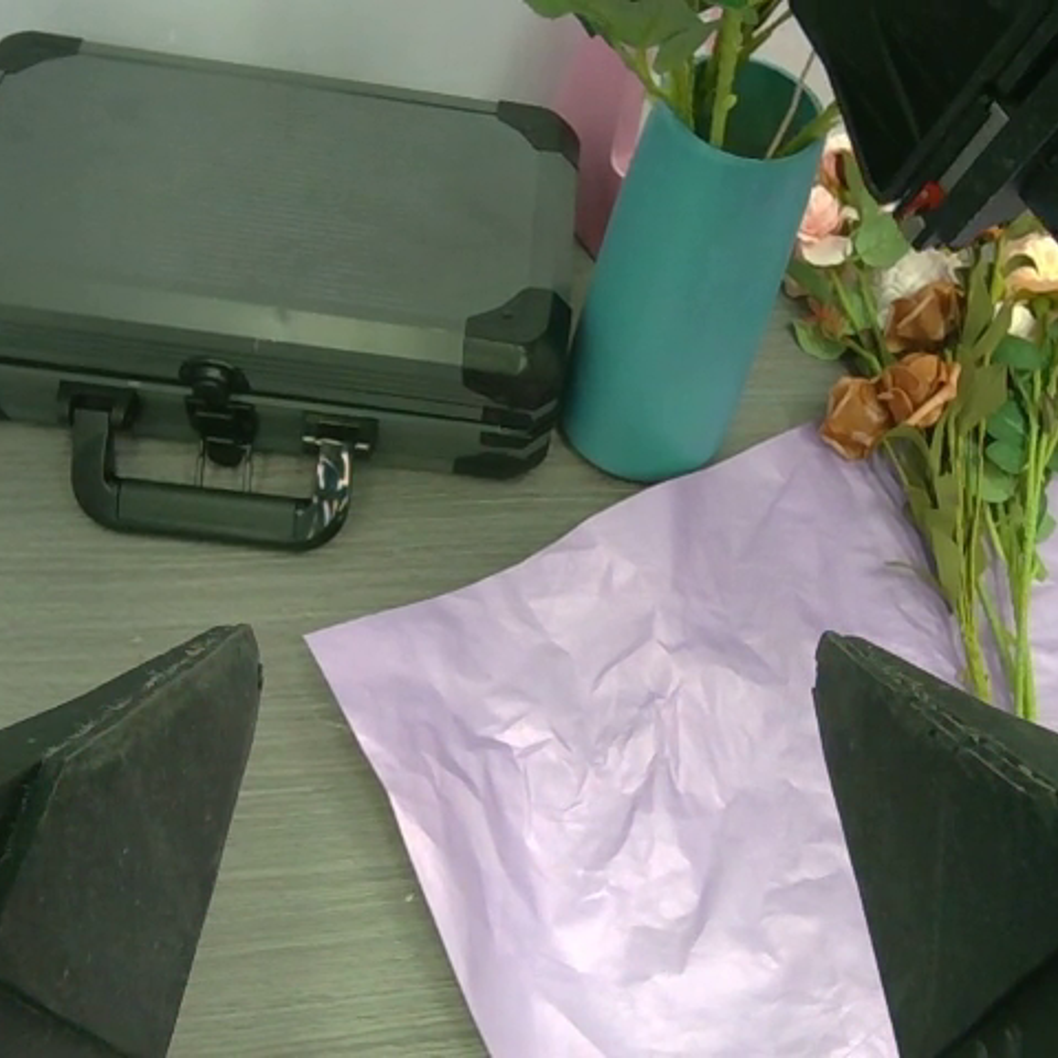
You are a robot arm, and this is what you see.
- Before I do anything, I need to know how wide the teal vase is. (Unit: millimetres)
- Approximately 85 millimetres.
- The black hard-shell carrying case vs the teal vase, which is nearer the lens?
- the teal vase
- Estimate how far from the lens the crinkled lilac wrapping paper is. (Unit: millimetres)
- 463 millimetres from the camera.
